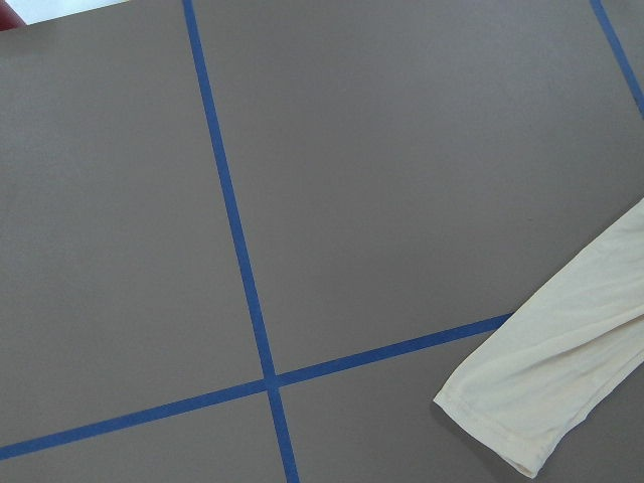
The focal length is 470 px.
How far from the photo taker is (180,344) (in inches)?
15.72

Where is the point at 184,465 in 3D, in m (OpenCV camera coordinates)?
(-0.112, 0.179, 0.379)

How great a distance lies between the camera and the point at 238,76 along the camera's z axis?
452 mm

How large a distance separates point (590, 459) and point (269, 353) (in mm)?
275

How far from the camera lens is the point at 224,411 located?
38.8 cm

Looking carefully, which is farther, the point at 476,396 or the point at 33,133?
the point at 33,133

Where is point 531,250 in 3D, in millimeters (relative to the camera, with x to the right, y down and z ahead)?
(185, 5, 414)

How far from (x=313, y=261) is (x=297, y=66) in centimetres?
19.2

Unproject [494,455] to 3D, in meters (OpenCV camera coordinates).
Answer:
(0.140, 0.171, 0.379)

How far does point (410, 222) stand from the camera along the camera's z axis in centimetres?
42.0

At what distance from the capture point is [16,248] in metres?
0.418

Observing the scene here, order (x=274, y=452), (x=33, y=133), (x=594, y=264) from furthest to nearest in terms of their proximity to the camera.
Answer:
1. (x=33, y=133)
2. (x=594, y=264)
3. (x=274, y=452)

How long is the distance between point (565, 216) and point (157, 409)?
0.391m

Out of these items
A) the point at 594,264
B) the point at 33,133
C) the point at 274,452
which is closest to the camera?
the point at 274,452

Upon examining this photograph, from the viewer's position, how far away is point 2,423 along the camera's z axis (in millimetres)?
387

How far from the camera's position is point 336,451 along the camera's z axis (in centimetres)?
38.1

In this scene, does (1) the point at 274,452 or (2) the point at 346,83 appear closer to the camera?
(1) the point at 274,452

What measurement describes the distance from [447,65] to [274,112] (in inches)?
6.82

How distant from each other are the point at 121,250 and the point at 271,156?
0.159 m

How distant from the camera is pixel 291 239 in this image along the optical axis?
418 millimetres

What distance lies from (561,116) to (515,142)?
53 mm

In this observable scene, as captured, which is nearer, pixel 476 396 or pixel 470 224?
pixel 476 396

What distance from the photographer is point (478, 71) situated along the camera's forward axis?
1.480ft
